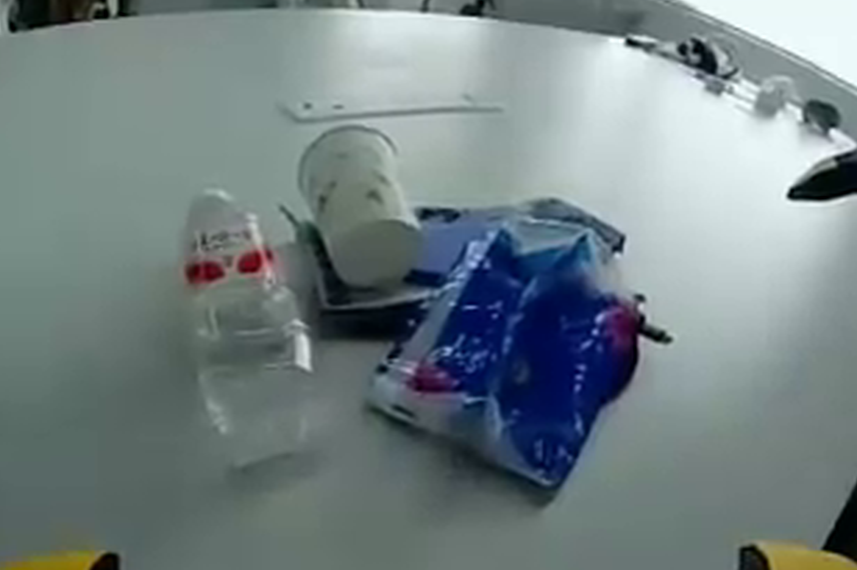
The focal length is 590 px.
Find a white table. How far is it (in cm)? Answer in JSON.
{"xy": [79, 474], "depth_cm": 21.6}
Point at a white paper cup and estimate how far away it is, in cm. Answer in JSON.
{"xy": [360, 209], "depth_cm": 31.5}
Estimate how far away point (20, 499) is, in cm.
19.6
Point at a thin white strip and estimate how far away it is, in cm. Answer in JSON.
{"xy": [399, 107], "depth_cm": 65.8}
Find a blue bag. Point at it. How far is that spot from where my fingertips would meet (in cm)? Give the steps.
Where the fingertips would meet: at (417, 525), depth ≈ 12.4 cm
Blue bag: at (513, 340), depth ≈ 29.3 cm
Ahead = object depth − fingertip depth = 29.3 − 12.4 = 16.9 cm
Right of the fingertips ≈ 4.5 cm
Down from the fingertips ≈ -3.0 cm
Distance = √(ahead² + right² + down²) = √(16.9² + 4.5² + (-3.0)²) = 17.7 cm
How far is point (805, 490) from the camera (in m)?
0.288
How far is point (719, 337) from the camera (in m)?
0.402
